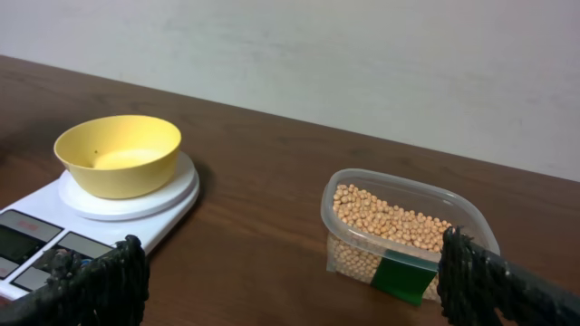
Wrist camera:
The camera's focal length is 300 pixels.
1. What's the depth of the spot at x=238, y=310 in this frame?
~0.255 m
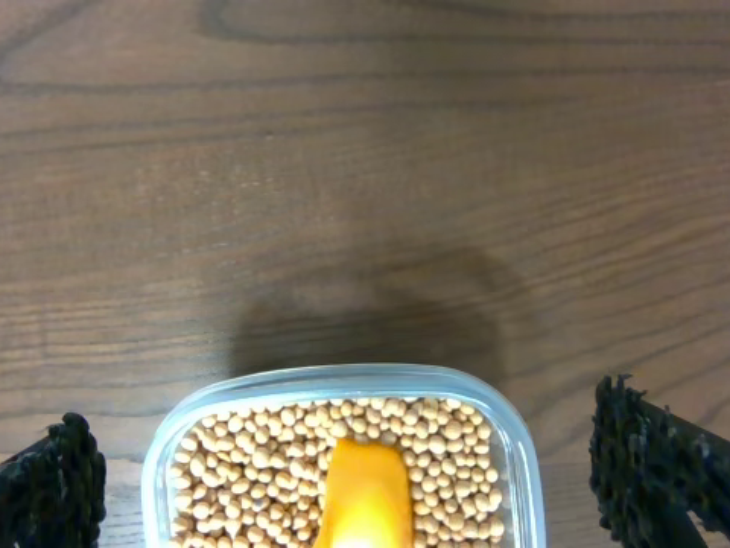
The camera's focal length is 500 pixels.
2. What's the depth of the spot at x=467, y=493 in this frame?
~0.213 m
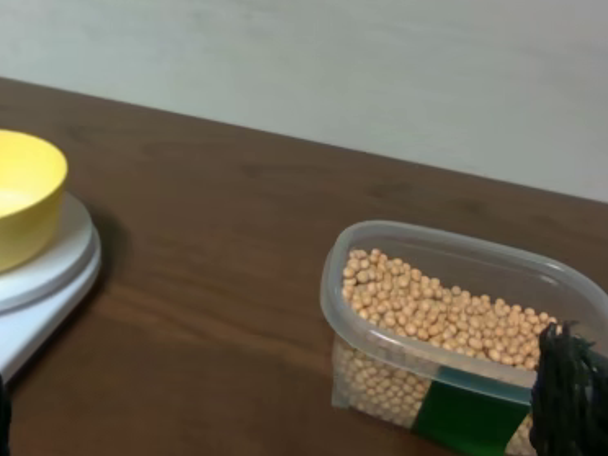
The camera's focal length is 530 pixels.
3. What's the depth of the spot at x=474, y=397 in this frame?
~0.264 m
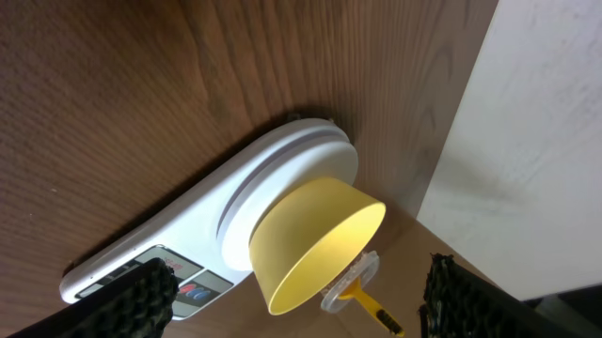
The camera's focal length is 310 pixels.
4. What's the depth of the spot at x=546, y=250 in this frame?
~0.585 m
